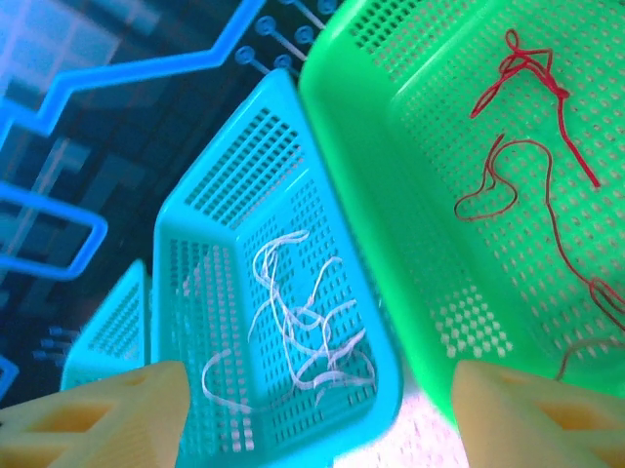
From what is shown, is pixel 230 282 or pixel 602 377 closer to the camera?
pixel 602 377

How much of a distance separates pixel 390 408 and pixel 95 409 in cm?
14.8

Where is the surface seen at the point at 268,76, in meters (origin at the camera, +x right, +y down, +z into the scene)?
(-0.046, -0.163, 0.384)

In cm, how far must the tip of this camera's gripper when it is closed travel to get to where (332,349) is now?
26.7

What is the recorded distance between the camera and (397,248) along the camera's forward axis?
0.242 meters

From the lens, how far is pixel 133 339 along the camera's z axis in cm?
59.0

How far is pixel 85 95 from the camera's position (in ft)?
1.270

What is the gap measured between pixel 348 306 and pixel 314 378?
75 mm

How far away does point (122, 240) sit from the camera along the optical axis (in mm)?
531

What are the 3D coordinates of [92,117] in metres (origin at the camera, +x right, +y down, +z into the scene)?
(-0.237, -0.129, 0.404)

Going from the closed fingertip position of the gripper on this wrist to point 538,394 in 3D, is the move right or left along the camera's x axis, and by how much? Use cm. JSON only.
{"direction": "right", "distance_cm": 4.1}

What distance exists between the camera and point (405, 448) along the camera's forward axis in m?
0.281

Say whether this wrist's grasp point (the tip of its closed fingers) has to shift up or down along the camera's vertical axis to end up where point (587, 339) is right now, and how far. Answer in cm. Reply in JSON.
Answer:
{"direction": "down", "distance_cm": 2.5}

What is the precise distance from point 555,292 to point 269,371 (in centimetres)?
27.9

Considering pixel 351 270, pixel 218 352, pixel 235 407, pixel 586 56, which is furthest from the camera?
pixel 218 352

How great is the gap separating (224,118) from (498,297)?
351 millimetres

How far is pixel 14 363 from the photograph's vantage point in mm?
644

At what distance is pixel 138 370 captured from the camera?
85 mm

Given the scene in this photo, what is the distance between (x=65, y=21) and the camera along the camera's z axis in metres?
0.340

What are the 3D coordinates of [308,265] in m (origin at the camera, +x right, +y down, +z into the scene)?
(-0.006, 0.030, 0.412)

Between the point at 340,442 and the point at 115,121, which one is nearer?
the point at 340,442

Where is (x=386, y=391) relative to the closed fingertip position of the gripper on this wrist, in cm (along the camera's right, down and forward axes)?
(3.5, 4.2, 9.7)

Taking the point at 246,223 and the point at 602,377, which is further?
the point at 246,223

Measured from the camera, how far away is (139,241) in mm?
539

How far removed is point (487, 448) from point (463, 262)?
0.708 feet

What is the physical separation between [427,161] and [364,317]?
18.5 cm

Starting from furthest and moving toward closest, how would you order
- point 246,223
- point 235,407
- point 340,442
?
1. point 246,223
2. point 235,407
3. point 340,442
